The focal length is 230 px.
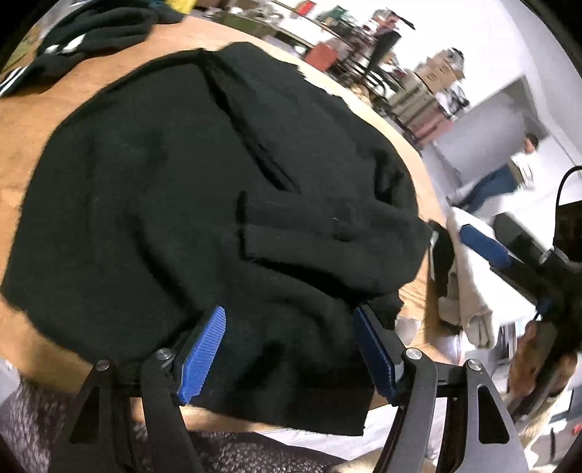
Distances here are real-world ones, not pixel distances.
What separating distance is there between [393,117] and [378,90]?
26.58 inches

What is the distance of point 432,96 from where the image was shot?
6.911 feet

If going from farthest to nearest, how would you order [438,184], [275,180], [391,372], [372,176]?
1. [438,184]
2. [372,176]
3. [275,180]
4. [391,372]

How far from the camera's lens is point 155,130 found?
173 mm

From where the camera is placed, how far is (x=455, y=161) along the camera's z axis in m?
3.203

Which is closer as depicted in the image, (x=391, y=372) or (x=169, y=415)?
(x=169, y=415)

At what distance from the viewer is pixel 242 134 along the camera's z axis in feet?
0.747

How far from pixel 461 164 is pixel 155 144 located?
15.330 ft

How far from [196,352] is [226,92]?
0.282 meters

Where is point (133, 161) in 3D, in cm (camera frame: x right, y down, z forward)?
(-13.4, -6.7, 15.2)

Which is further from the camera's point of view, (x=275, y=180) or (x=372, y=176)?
(x=372, y=176)

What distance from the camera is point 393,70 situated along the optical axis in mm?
1955

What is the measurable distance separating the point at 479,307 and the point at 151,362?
0.393m

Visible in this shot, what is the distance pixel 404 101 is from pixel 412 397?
3.188m

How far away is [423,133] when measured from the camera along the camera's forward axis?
2556 mm

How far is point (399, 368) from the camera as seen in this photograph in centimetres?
6.3

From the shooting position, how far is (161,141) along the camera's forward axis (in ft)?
0.568

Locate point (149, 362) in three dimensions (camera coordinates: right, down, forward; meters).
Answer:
(-0.051, 0.044, 0.060)

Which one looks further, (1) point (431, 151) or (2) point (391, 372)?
(1) point (431, 151)

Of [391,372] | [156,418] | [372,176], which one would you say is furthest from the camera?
[372,176]

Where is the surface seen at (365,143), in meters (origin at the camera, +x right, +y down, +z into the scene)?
(0.124, -0.157, 0.344)

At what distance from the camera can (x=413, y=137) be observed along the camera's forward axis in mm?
2637
